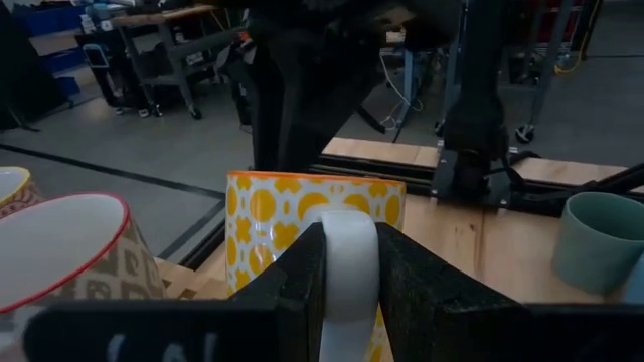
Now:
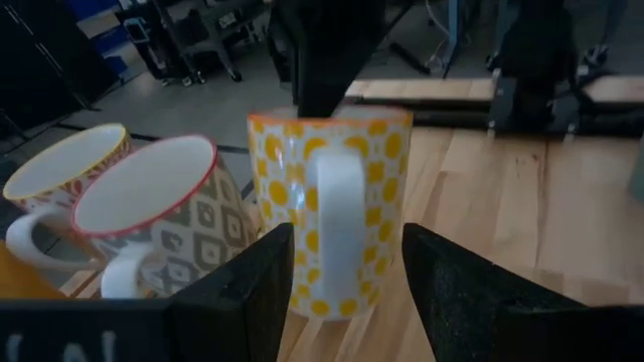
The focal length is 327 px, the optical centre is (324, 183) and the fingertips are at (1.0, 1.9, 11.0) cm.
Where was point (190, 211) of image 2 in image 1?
[76, 290]
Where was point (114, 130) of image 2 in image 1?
[16, 172]
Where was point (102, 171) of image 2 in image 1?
out of view
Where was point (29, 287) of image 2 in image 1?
out of view
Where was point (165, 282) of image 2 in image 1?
out of view
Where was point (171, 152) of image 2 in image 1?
[73, 209]
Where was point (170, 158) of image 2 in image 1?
[72, 216]
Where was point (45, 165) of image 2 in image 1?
out of view
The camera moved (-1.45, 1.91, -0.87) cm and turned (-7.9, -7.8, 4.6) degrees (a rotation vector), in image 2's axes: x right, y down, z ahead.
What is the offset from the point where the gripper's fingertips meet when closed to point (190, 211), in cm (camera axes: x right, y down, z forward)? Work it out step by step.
Match in image 1: (76, 290)
Lens distortion: small
With the camera's turn undone = (76, 290) rotated by (7.9, 7.8, -4.6) degrees = (153, 251)
Disparity in y = 251 - 211 = 40 px
Pixels from centre = 251 - 183 = 68 px
Depth = (focal length · move down - pixels from centre · move ahead) / disparity = (327 · 1.91 - 68 · (-0.87)) / 40 = (624.57 - (-59.16)) / 40 = 683.73 / 40 = 17.1 cm
Right of the camera = (x - centre x) · depth / focal length = (190 - 324) · 17.1 / 327 = -7.0 cm
Down from the camera = (y - centre y) · depth / focal length = (211 - 183) · 17.1 / 327 = 1.5 cm
From the fingertips = (right, down, depth) - fingertips = (-7.0, 1.5, 17.1) - (1.0, 1.9, 11.0) = (-8.0, -0.4, 6.1) cm
Between the fingers? no
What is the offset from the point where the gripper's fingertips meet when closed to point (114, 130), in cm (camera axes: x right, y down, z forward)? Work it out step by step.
Match in image 1: (16, 172)
Lens distortion: small
With the camera's turn undone = (16, 172) rotated by (7.9, 7.8, -4.6) degrees = (87, 151)
Disparity in x = 87 - 114 = -27 px
Pixels from centre = 87 - 324 = -237 px
Depth = (focal length · move right - pixels from centre · move ahead) / disparity = (327 · (-1.45) - (-237) · (-0.87)) / (-27) = (-474.15 - 206.19) / (-27) = -680.34 / (-27) = 25.2 cm
Right of the camera ≈ -16.4 cm
Down from the camera ≈ -4.2 cm
From the fingertips = (right, down, depth) - fingertips = (-16.4, -4.2, 25.2) - (1.0, 1.9, 11.0) = (-17.4, -6.1, 14.2) cm
Between the fingers? no
